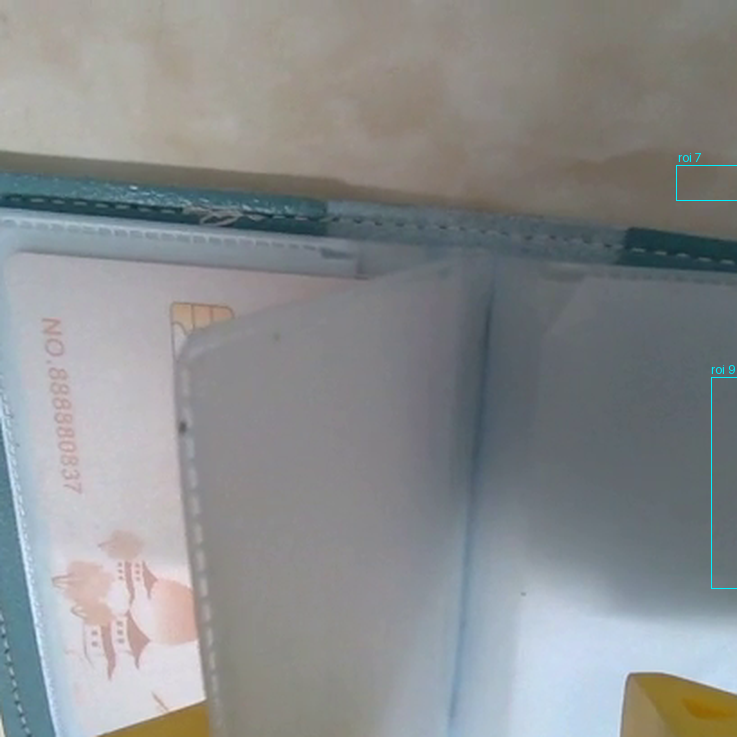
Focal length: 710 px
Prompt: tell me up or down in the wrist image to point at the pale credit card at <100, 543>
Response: up

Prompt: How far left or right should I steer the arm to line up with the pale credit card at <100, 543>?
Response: left 2 inches

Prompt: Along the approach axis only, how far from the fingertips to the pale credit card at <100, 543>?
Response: ~1 inch

